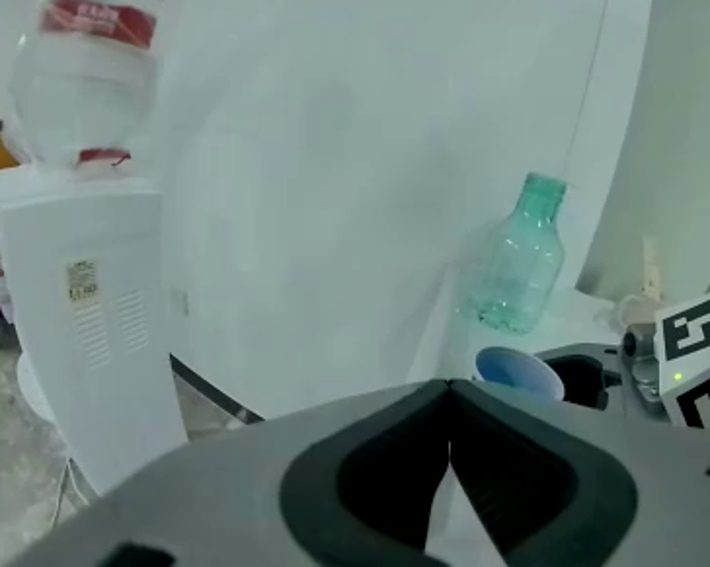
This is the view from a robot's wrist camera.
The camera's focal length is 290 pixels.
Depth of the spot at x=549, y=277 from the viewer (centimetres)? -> Approximately 37.1 centimetres.
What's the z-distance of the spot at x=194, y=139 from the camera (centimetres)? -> Approximately 81.9 centimetres.
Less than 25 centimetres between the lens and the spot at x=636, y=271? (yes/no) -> No.
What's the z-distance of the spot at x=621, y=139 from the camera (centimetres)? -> Approximately 34.0 centimetres.
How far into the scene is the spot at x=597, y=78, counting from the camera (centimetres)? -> Approximately 32.5 centimetres.
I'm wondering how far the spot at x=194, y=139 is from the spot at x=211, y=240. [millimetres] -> Approximately 306 millimetres.
